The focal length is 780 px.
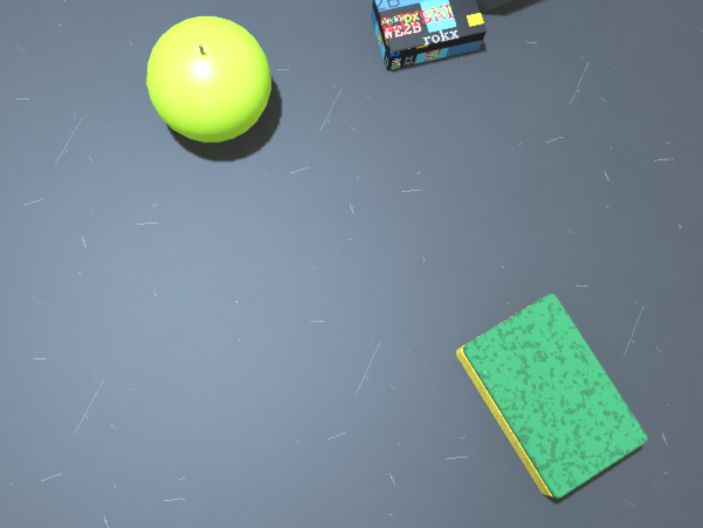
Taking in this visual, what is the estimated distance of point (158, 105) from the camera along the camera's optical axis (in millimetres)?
497

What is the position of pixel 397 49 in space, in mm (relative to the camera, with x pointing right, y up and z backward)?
(31, 147, -539)

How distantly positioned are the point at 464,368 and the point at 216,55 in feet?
0.835

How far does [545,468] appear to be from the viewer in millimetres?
483

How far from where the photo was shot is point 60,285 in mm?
517

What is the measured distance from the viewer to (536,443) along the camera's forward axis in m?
0.486

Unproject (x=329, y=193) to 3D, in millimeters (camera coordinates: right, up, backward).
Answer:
(-15, 49, -543)

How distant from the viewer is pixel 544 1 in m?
0.585

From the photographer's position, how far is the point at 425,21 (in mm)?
545

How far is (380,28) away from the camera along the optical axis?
551mm

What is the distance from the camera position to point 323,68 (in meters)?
0.563

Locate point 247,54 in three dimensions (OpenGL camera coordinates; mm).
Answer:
(-65, 131, -490)

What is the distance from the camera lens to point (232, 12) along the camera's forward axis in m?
0.568

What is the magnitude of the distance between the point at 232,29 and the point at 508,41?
0.208 metres
